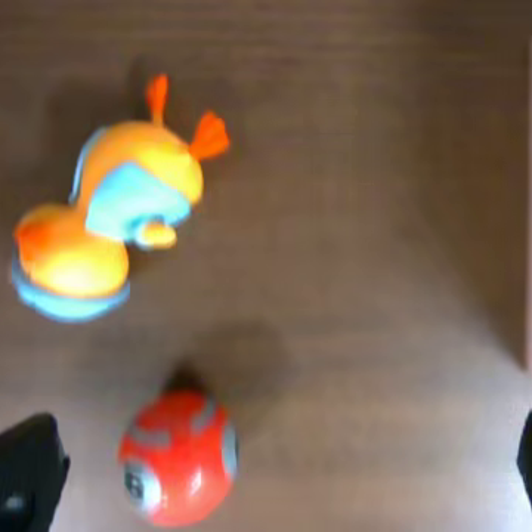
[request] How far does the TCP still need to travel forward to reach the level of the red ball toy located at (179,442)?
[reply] About 93 millimetres
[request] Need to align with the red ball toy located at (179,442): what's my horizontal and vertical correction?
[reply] Left 53 millimetres; down 98 millimetres
